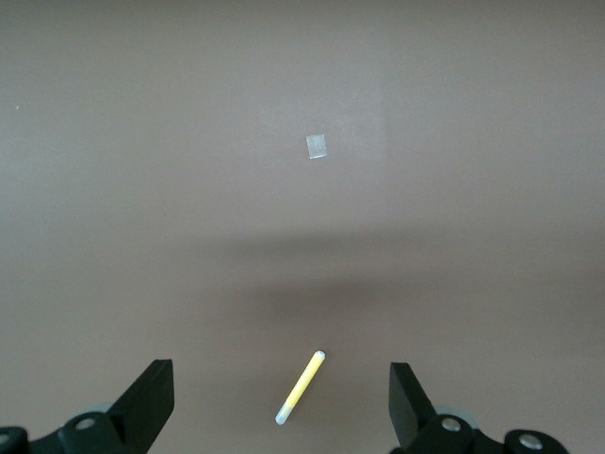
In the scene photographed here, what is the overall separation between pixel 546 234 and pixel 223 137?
1.516 ft

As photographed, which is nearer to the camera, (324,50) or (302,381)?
(324,50)

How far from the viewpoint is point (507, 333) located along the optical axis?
0.52 metres

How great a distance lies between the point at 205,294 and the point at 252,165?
201 millimetres

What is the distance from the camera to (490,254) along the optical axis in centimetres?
50.7

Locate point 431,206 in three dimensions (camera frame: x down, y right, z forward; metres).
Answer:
(-0.033, 0.173, 0.501)

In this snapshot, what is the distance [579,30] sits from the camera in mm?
455

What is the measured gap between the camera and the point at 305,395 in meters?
0.56

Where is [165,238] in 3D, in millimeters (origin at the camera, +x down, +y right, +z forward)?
(11, -201, 528)

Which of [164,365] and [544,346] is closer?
[164,365]

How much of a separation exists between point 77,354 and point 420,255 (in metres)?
0.54

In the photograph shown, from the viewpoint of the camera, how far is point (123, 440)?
11.2 centimetres

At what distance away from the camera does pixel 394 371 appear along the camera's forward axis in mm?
138

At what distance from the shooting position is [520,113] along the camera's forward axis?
47.5 cm

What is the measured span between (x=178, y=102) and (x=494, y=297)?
517mm

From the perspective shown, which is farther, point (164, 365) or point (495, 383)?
point (495, 383)

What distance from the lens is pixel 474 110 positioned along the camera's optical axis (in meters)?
0.48
